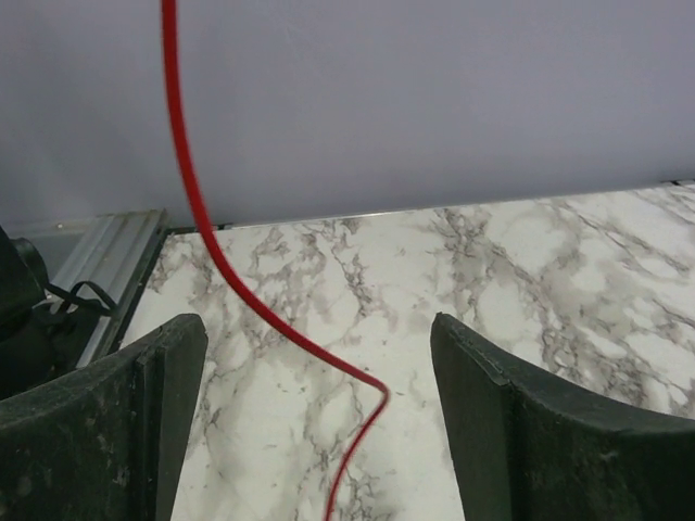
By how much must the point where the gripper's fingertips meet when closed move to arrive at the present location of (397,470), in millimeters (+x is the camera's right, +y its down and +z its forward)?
(43, 119, 161)

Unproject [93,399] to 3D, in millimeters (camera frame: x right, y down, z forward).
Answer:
(-44, 24, 80)

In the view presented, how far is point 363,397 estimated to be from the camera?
0.360 meters

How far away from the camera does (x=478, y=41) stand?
54.1 cm

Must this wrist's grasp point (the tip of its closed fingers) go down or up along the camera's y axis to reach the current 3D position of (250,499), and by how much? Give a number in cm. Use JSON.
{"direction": "down", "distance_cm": 13.4}

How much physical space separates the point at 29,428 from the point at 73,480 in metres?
0.016

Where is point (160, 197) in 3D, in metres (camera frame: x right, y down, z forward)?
(-0.249, -0.084, 0.618)

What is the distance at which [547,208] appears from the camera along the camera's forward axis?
22.48 inches

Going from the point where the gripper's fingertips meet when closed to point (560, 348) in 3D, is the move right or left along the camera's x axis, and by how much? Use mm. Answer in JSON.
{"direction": "right", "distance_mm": 184}

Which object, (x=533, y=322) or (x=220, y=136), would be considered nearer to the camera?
(x=533, y=322)

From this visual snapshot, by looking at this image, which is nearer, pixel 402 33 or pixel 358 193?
pixel 402 33

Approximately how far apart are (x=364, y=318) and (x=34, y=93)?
18.18 inches

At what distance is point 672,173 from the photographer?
0.659m

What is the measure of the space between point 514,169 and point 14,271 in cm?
56.7

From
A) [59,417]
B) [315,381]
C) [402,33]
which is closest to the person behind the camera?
[59,417]

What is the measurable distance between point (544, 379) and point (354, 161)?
540 millimetres

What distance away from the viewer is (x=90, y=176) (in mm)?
593

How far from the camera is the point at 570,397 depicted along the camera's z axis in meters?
0.081

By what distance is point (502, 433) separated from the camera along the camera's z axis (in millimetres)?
86

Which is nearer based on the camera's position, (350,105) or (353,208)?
(350,105)

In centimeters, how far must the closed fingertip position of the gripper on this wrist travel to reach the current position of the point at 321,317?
29.2

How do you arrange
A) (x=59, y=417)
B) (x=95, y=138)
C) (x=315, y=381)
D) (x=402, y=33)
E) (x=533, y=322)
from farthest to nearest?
(x=95, y=138) > (x=402, y=33) > (x=533, y=322) > (x=315, y=381) > (x=59, y=417)

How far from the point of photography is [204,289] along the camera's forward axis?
0.486 meters

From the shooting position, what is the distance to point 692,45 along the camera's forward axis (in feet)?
1.851

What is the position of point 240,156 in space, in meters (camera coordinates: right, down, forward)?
(-0.135, -0.131, 0.593)

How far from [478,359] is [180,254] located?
0.497 meters

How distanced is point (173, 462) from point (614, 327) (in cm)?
39.5
